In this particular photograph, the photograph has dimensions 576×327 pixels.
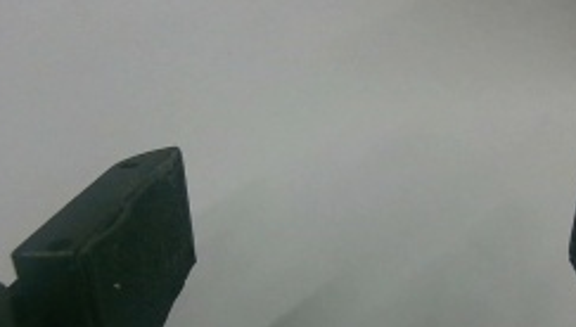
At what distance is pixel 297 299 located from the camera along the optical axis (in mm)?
124

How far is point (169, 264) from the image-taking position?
0.094 metres

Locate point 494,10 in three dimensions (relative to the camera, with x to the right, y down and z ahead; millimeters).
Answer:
(81, -60, 199)

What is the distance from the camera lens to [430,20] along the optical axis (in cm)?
19.7

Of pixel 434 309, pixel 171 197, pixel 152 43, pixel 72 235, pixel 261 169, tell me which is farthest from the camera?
pixel 152 43

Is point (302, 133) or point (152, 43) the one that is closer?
point (302, 133)

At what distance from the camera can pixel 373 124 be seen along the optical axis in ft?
0.531

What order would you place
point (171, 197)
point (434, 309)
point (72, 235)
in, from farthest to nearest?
point (434, 309) → point (171, 197) → point (72, 235)

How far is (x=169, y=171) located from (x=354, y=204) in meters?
0.062

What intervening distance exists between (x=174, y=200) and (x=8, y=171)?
0.276 feet

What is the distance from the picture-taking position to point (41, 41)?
7.73 inches

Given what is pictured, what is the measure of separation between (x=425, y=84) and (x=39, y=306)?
13.8 centimetres

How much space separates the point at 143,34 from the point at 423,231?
0.409ft

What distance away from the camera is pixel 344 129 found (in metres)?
0.161

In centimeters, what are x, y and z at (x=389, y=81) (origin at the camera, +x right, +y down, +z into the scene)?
(3.5, -2.8, 17.4)

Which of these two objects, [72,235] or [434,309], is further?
[434,309]

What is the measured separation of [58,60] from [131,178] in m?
0.119

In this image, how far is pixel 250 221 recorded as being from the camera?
140 millimetres

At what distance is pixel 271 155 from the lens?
15.5 centimetres

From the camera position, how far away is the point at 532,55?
18.1 cm

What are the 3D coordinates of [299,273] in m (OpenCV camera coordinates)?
(0.003, 0.028, 0.129)

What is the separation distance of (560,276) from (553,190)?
29mm

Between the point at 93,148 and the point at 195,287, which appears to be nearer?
the point at 195,287
